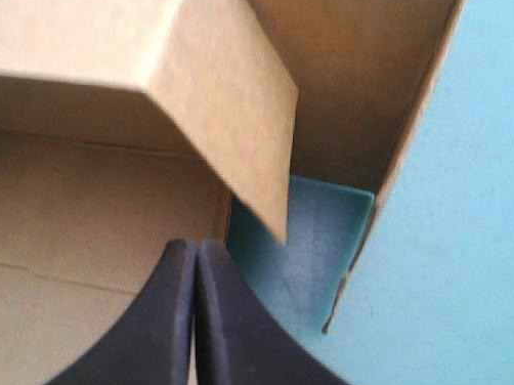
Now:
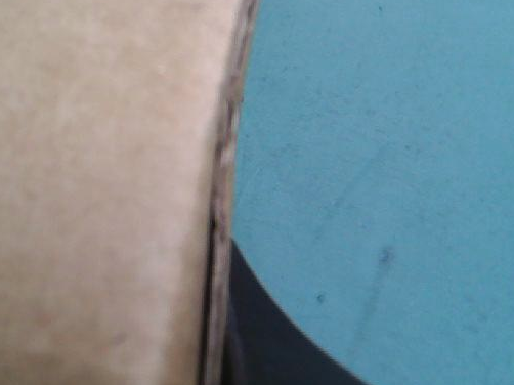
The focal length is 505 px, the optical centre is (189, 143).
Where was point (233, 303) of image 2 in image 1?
on the gripper
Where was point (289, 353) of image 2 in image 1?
on the gripper
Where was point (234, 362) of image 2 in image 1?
on the gripper
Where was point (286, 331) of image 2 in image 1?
on the gripper
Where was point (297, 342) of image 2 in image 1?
on the gripper
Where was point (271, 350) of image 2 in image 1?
on the gripper
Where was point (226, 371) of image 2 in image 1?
on the gripper
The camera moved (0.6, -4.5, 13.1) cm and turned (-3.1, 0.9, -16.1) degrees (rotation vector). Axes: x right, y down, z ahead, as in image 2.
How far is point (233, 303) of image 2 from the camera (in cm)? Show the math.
Match in image 1: it moves with the camera, so can't triangulate
Depth by eye ≈ 8.9 cm
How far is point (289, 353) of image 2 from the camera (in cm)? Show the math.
Match in image 1: it moves with the camera, so can't triangulate
Depth by eye ≈ 7.4 cm
